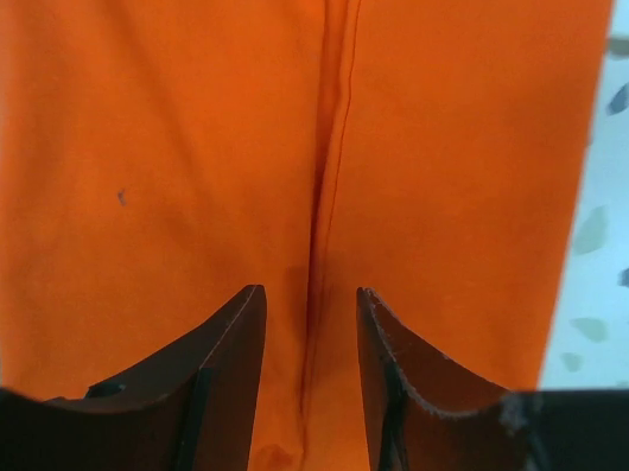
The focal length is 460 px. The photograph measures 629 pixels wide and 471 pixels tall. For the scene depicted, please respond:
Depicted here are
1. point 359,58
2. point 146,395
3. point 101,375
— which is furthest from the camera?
point 101,375

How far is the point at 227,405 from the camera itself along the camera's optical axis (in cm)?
9.2

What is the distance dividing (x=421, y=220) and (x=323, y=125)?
0.051 metres

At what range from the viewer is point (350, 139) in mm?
167

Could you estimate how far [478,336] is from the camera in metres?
0.182

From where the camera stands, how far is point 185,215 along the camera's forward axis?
17.3 cm

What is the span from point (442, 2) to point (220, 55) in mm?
80

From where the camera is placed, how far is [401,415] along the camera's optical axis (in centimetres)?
5.7

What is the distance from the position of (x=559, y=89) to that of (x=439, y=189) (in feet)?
0.186

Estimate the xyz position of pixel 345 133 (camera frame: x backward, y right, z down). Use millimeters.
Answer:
(-166, 11, -37)

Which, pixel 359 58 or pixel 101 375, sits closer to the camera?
pixel 359 58

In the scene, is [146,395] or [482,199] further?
[482,199]

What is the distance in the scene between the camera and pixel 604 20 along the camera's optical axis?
6.21 inches

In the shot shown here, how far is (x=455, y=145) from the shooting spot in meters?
0.166

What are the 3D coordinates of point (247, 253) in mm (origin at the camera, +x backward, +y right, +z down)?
(-174, -25, 6)

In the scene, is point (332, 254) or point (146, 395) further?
point (332, 254)

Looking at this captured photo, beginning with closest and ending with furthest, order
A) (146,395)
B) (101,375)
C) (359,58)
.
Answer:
(146,395)
(359,58)
(101,375)

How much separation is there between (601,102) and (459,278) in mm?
86

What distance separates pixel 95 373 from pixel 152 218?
67 millimetres

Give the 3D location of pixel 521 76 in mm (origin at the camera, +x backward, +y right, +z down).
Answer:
(-161, 75, -58)

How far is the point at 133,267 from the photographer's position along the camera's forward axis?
0.178m

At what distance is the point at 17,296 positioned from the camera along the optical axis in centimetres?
17.8

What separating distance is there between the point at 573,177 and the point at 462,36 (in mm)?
68
